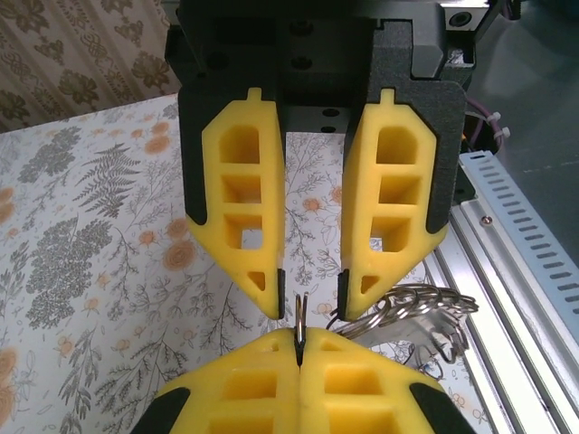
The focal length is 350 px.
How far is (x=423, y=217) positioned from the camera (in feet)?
0.32

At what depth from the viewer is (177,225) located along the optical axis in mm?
430

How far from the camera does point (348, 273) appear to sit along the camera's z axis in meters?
0.10

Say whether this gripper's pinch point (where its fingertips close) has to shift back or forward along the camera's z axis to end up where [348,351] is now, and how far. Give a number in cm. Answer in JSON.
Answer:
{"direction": "back", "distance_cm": 1.7}

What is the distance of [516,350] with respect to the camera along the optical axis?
0.29 meters

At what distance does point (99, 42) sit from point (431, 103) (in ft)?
2.20

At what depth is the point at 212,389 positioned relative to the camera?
0.209ft

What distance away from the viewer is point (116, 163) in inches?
20.64

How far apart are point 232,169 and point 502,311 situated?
30.9 cm

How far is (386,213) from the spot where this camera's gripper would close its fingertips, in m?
0.04

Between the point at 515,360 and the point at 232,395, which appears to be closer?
the point at 232,395

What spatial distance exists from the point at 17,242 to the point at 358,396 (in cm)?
54.3

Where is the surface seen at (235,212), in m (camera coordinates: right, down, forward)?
(-0.016, -0.002, 0.097)

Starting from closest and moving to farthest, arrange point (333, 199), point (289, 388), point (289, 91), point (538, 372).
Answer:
point (289, 388), point (289, 91), point (538, 372), point (333, 199)

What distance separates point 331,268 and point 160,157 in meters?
0.31

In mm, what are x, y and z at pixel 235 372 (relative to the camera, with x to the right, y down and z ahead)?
(-11, 31, 70)

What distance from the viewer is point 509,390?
0.893 feet

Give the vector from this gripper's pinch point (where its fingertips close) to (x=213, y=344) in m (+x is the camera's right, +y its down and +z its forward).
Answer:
(-0.077, 0.086, 0.238)

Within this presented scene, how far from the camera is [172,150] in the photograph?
0.52 m

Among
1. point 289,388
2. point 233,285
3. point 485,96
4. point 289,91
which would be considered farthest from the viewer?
point 485,96

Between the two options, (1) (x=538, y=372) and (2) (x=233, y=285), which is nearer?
(1) (x=538, y=372)

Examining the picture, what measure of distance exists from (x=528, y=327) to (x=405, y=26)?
0.30m

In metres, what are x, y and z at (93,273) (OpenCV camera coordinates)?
(-0.231, 0.065, 0.406)

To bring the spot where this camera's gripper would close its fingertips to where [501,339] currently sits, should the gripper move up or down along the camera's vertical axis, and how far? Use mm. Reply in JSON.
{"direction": "down", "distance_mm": 69}

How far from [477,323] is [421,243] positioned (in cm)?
25.8

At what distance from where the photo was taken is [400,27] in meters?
0.09

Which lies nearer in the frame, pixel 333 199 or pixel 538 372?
pixel 538 372
